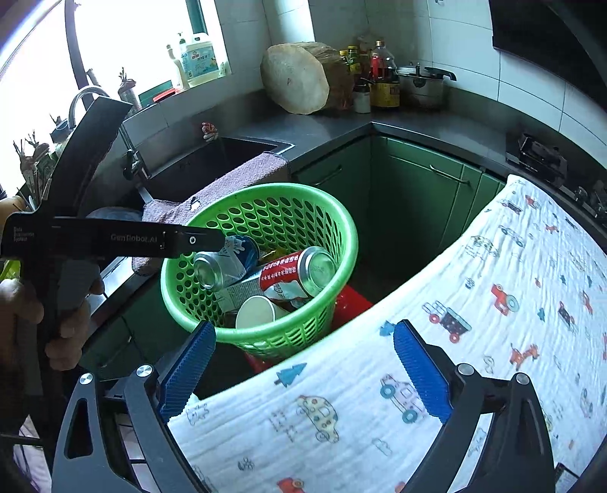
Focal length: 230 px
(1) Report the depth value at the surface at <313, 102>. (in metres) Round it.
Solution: 0.68 m.
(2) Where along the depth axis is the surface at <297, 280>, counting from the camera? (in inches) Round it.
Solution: 11 in.
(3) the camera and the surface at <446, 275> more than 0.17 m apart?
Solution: Yes.
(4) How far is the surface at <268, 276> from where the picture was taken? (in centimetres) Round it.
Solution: 32 cm.
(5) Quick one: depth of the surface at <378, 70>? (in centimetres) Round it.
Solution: 60 cm.
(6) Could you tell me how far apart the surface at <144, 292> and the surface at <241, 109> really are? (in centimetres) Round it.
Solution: 81 cm.
